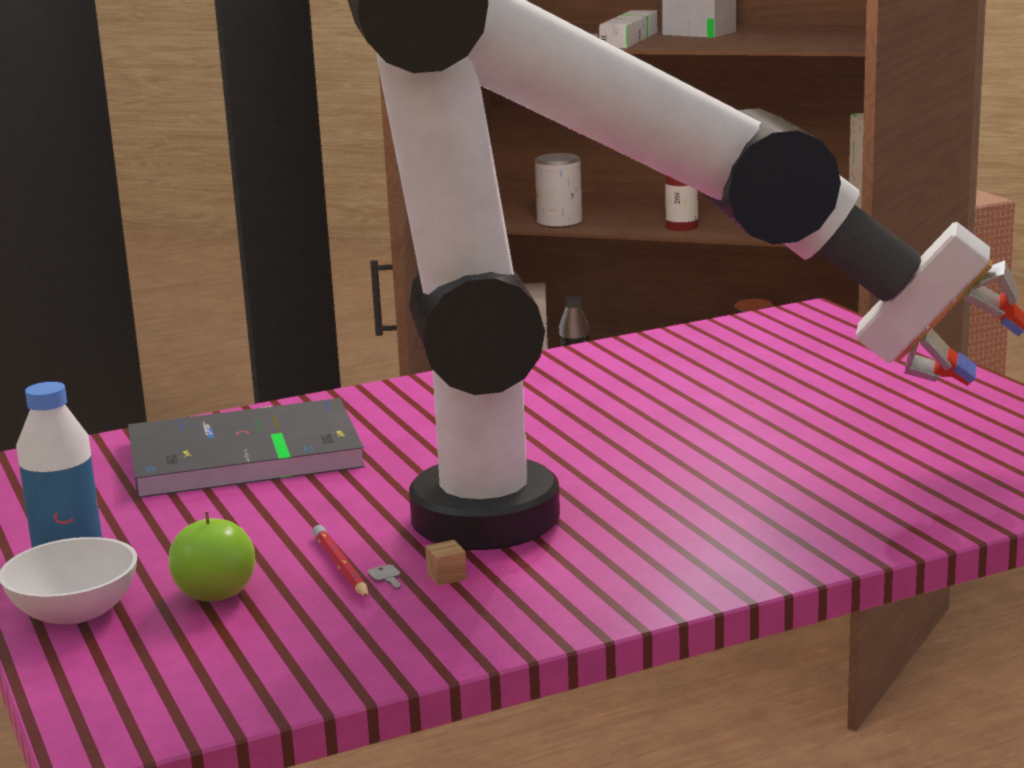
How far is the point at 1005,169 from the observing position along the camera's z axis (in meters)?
4.356

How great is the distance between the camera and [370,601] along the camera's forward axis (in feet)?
4.179

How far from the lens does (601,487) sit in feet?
4.789

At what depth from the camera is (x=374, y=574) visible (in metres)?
1.310

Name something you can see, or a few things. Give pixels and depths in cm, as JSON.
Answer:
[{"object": "pencil", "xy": [340, 560], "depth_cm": 132.0}, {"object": "cube", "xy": [446, 562], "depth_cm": 129.0}]

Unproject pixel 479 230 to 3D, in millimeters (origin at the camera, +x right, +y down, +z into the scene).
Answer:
(-25, -117, 1289)

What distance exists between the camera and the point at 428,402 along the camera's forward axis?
1.679 metres

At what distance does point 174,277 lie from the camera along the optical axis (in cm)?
478.4

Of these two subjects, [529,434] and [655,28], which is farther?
[655,28]

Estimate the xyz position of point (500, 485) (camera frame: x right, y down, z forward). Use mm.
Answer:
(-9, 82, 1358)

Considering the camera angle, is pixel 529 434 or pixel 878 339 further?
pixel 529 434

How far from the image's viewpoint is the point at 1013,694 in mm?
2455

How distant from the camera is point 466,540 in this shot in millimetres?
1345

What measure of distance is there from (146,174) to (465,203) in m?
4.118

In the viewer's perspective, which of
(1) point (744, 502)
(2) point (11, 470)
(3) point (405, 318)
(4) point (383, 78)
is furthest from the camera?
(3) point (405, 318)

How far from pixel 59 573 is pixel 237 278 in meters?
3.492

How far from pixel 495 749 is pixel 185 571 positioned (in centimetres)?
120.0

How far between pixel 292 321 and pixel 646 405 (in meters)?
1.255
